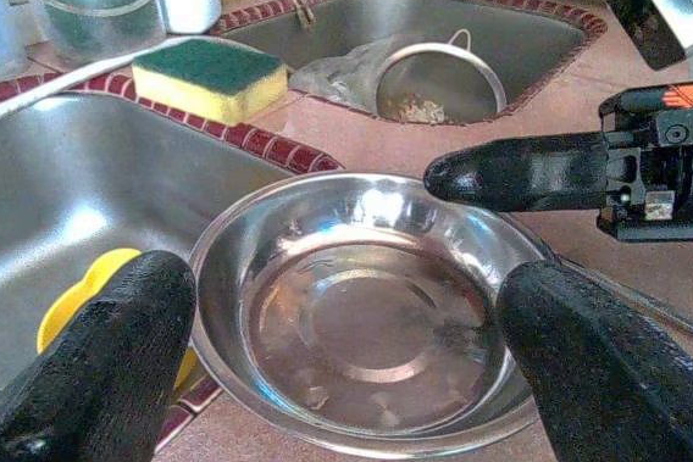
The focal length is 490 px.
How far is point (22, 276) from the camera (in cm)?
42.1
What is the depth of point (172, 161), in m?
0.387
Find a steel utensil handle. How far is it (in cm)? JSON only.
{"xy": [613, 382], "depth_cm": 6.9}
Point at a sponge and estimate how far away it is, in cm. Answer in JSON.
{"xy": [219, 81], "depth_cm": 34.0}
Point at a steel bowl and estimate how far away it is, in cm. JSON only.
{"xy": [349, 285], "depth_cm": 22.3}
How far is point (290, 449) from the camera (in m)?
0.165
